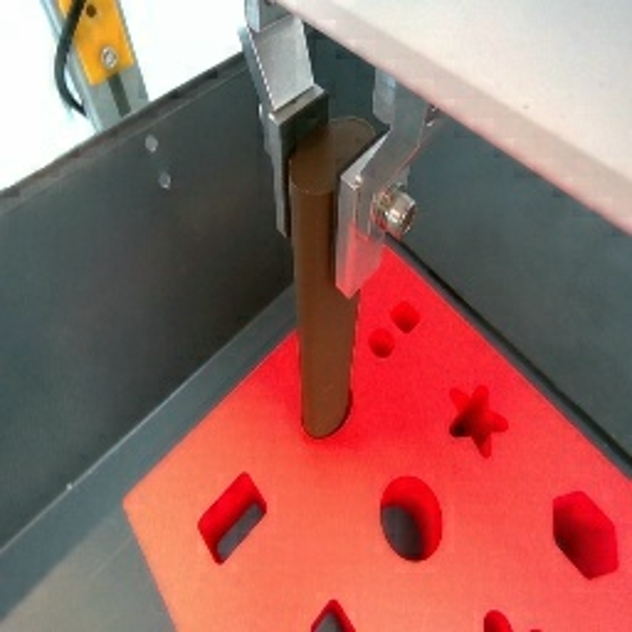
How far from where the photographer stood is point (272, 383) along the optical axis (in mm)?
256

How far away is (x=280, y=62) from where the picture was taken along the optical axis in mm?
128

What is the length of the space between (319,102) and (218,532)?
201 mm

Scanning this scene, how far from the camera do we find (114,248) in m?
0.245

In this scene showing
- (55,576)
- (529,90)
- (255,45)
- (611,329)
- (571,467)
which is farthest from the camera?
(611,329)

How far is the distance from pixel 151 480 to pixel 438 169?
300mm

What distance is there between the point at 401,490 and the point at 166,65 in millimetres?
322

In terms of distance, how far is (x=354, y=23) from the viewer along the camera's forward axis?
7.9 centimetres

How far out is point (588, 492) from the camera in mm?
221

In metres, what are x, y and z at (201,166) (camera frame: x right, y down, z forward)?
(-0.074, -0.077, 0.265)

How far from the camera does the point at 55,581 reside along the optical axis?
0.250 metres

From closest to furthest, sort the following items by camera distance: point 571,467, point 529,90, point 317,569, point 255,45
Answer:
point 529,90
point 255,45
point 317,569
point 571,467

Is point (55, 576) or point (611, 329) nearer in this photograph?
point (55, 576)

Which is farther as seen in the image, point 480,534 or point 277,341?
point 277,341

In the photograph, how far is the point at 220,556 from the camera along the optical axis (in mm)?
248

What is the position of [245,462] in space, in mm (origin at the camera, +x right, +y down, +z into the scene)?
(-38, 67, 232)

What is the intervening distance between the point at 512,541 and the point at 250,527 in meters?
0.158

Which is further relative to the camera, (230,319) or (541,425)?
(230,319)

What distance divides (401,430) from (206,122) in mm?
198

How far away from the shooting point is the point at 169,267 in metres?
0.274

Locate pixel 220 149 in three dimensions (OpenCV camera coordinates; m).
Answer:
(-0.062, -0.088, 0.270)

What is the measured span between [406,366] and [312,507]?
0.094 m

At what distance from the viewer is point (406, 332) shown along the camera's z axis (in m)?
0.292
